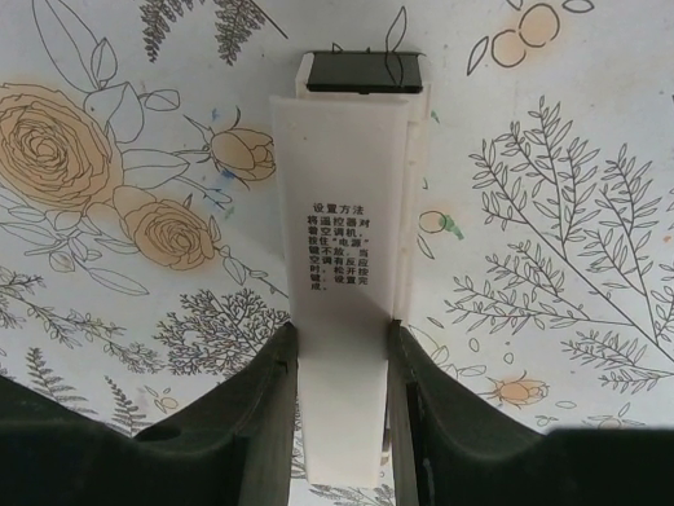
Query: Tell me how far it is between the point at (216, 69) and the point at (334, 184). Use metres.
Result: 0.044 metres
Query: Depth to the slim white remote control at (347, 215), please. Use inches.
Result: 4.8 inches
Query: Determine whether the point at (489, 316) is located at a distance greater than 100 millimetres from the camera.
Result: yes
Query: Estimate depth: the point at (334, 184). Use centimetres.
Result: 11.7 centimetres
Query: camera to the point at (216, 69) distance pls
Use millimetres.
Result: 129 millimetres
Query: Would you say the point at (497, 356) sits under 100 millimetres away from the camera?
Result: no
